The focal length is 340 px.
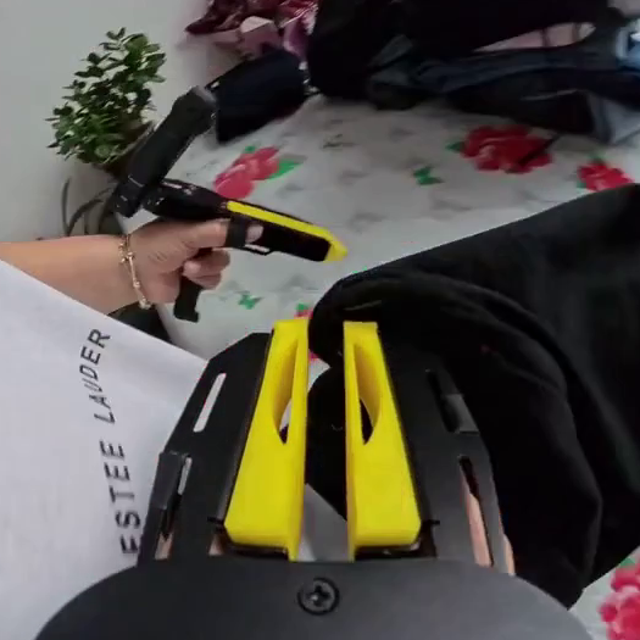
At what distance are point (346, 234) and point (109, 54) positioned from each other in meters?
0.991

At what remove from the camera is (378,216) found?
0.507 metres

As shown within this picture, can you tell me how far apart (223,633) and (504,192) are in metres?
0.537

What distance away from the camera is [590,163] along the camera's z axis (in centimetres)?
39.1

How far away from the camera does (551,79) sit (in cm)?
38.0

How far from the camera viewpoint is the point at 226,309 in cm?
53.7

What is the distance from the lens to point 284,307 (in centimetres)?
48.5

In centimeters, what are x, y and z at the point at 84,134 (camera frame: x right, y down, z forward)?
(-62.9, -50.7, 71.1)

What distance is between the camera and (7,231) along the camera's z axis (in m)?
1.013

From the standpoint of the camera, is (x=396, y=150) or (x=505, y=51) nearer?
(x=505, y=51)

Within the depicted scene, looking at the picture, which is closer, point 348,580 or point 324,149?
point 348,580

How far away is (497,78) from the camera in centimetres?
43.6

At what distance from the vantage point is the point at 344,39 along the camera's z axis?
593mm

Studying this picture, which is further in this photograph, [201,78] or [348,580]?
[201,78]

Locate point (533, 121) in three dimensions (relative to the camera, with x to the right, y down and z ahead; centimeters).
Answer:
(37.4, -34.7, 47.2)

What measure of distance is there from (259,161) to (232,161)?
0.118 m

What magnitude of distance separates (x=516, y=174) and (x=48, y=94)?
1504 mm

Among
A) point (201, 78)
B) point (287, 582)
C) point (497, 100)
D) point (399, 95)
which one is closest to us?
point (287, 582)

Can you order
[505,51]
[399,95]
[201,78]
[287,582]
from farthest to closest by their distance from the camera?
[201,78]
[399,95]
[505,51]
[287,582]

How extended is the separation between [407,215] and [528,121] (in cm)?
30.8

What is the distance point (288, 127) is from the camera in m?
0.815

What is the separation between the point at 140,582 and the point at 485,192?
1.772 feet

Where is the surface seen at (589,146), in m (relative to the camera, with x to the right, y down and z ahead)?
(0.432, -0.278, 0.406)
